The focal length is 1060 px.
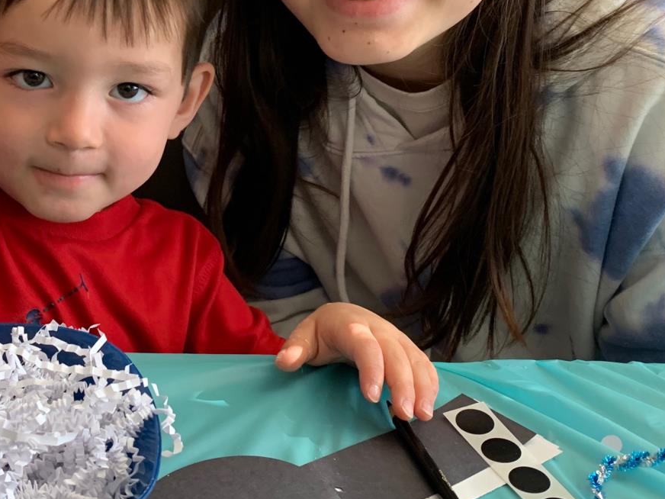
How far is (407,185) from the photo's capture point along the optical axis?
1.21 meters

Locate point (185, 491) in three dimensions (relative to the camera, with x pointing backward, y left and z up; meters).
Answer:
(-0.68, 0.09, -0.15)

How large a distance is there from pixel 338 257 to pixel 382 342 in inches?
16.2

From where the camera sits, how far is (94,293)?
101 cm

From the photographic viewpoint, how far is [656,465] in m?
0.79

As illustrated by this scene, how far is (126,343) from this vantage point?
103cm

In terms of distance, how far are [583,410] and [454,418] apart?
0.10m

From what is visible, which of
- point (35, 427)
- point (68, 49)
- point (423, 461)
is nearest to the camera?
point (35, 427)

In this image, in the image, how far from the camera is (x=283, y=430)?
77 centimetres

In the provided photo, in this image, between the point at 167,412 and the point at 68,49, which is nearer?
the point at 167,412

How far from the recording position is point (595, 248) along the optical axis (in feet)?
3.77

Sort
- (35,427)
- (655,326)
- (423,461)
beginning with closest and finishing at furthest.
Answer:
(35,427) < (423,461) < (655,326)

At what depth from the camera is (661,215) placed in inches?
43.4

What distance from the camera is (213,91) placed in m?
1.24

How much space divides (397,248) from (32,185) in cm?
45

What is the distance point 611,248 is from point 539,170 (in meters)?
0.11

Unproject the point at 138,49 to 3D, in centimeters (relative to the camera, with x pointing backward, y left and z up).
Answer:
(-92, 17, 18)

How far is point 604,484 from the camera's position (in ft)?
2.51

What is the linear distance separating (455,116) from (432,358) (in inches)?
10.8

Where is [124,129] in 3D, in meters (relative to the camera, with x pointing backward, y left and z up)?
(-0.93, 0.18, 0.11)

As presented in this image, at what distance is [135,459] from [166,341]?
0.44 metres

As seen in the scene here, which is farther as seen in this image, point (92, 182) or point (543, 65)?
point (543, 65)

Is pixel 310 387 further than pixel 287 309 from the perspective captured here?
No
